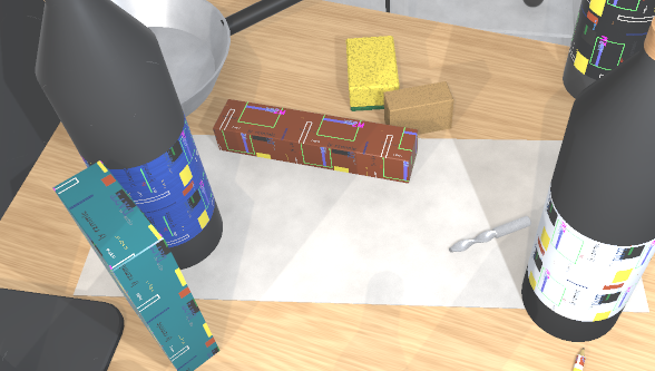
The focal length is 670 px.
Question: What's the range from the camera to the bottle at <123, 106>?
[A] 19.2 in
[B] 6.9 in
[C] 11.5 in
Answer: [A] 19.2 in

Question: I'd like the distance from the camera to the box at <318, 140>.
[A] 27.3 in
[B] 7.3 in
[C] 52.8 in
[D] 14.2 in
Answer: [A] 27.3 in

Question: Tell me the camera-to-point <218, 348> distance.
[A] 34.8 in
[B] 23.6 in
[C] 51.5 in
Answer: [B] 23.6 in

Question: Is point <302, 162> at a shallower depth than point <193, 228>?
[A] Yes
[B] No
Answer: [B] No

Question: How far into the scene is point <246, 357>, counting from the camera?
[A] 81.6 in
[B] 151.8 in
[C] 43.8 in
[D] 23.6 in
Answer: [D] 23.6 in

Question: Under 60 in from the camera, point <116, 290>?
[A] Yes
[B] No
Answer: [A] Yes

